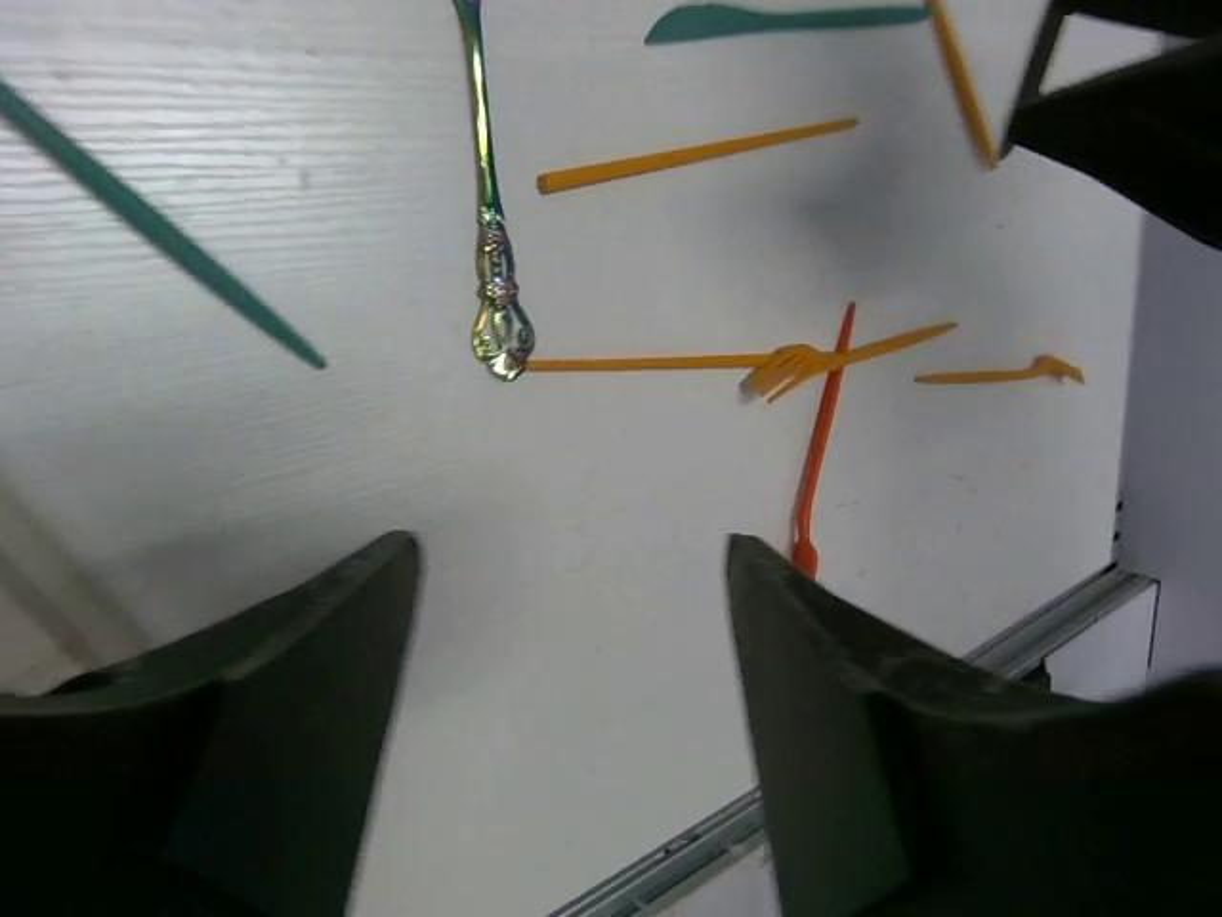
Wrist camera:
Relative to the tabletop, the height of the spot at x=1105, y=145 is 6 inches.
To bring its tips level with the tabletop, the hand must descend 6 inches.
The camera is 11 inches above the tabletop.
